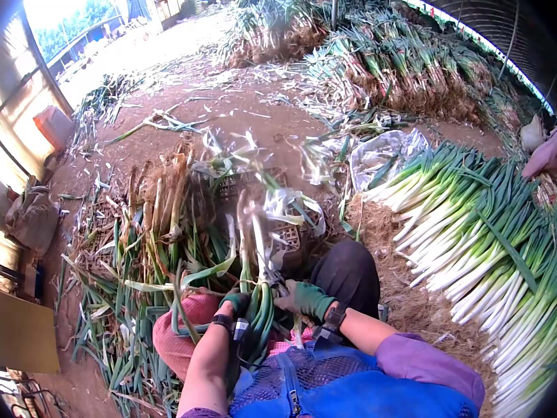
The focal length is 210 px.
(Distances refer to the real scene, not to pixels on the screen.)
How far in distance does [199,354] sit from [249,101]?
1648 millimetres

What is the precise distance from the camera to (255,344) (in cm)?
45.3

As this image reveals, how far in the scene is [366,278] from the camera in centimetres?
46.6

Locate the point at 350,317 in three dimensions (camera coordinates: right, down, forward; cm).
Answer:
(15.4, 22.6, 39.2)

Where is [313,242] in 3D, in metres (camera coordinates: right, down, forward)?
(0.163, 0.158, 0.990)

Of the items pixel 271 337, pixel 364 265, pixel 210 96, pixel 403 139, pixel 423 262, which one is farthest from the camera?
pixel 210 96

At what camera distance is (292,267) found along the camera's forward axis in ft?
2.970

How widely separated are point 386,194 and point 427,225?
269mm

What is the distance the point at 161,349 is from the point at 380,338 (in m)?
0.498

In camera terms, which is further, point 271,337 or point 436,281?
point 436,281

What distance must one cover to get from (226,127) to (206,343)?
4.379 ft

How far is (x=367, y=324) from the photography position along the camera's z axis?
0.370m

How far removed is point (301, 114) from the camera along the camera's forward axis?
1.423m

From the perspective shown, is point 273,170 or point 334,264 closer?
point 334,264

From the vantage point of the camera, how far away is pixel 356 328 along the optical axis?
1.229 ft

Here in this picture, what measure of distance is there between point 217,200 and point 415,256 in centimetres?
86.9

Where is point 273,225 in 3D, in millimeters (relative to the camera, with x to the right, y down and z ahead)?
(-20, 60, 781)

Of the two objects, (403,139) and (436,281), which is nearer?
(436,281)

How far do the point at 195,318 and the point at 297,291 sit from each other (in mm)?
283

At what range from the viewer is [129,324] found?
0.647 m

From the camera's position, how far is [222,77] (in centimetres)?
180.9

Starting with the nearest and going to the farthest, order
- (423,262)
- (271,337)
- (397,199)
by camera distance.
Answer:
(271,337) < (423,262) < (397,199)

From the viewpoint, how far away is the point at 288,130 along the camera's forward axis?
4.459ft
